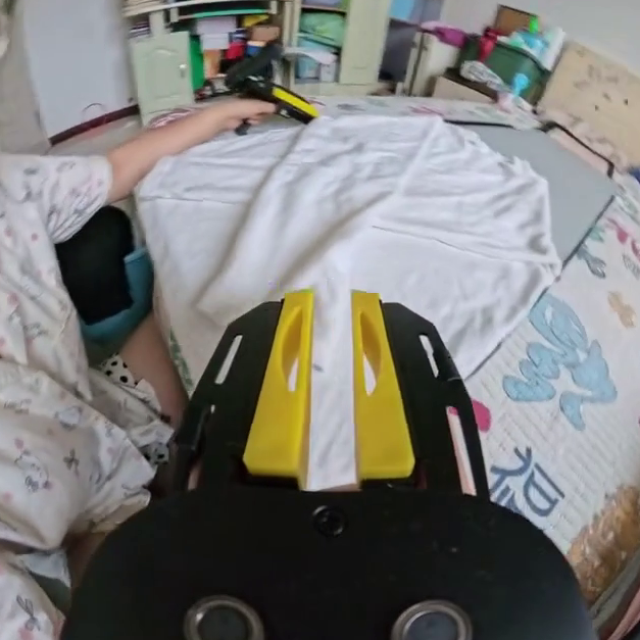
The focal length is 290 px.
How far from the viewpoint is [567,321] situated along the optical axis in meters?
0.384

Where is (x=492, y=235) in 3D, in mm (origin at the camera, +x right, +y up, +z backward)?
(298, 142, -427)

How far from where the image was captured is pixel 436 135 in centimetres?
72.4

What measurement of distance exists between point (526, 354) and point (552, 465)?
0.530 ft

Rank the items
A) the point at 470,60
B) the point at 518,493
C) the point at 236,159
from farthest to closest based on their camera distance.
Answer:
the point at 470,60, the point at 236,159, the point at 518,493

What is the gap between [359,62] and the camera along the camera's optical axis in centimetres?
253.3

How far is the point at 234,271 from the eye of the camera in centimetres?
36.3

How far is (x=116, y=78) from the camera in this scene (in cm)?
201.3

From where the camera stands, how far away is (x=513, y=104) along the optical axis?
60.49 inches

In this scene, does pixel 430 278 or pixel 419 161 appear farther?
pixel 419 161

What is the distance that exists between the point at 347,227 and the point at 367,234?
1.24 inches

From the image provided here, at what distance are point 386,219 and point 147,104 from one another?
313.0 centimetres

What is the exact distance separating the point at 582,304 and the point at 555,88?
2832 mm

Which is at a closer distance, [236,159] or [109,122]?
[236,159]

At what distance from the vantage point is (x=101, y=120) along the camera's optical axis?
230.8 cm

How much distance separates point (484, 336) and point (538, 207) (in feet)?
1.423

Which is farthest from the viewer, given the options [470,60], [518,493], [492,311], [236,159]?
[470,60]

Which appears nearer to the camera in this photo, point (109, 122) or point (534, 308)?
point (534, 308)

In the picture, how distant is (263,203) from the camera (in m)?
0.430

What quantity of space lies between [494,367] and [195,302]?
0.395 meters

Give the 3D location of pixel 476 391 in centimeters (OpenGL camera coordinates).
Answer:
(19.2, -9.1, -32.0)

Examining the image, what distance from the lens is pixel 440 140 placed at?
71.1cm

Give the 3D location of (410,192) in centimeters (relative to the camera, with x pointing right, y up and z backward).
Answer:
(16.3, 22.8, -46.9)
